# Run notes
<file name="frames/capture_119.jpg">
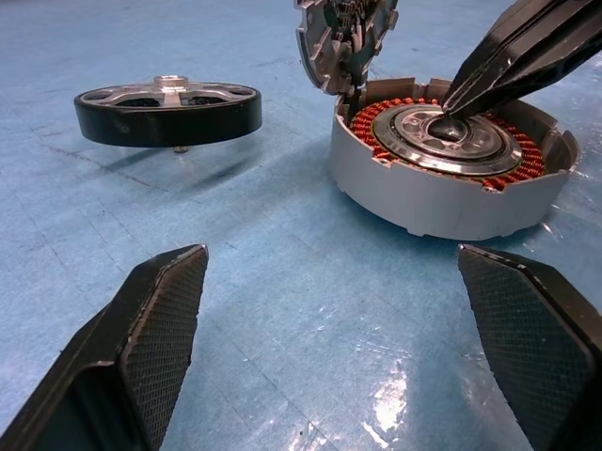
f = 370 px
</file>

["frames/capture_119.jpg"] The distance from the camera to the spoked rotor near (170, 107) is 0.14 m.
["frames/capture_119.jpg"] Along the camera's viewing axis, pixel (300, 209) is 0.15 m out.
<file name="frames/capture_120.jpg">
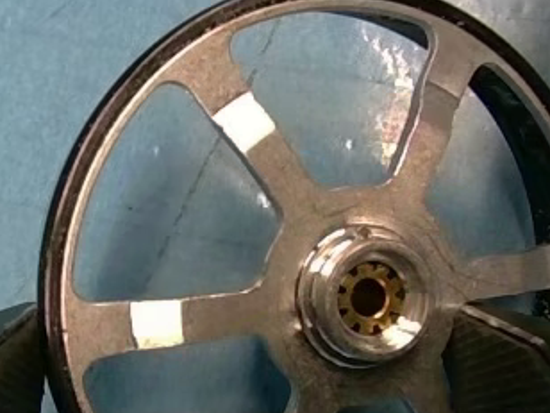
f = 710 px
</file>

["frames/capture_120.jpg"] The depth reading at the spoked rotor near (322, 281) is 0.09 m.
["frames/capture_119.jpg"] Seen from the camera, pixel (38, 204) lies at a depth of 0.15 m.
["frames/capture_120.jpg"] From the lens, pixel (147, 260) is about 0.12 m away.
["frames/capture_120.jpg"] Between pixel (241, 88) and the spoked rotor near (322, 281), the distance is 0.03 m.
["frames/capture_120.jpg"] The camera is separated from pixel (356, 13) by 0.10 m.
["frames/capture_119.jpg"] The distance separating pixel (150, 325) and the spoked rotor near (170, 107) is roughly 0.10 m.
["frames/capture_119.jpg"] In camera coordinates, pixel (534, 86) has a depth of 0.13 m.
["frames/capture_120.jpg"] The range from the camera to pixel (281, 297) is 0.10 m.
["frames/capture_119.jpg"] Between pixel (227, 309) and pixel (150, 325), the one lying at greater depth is pixel (227, 309).
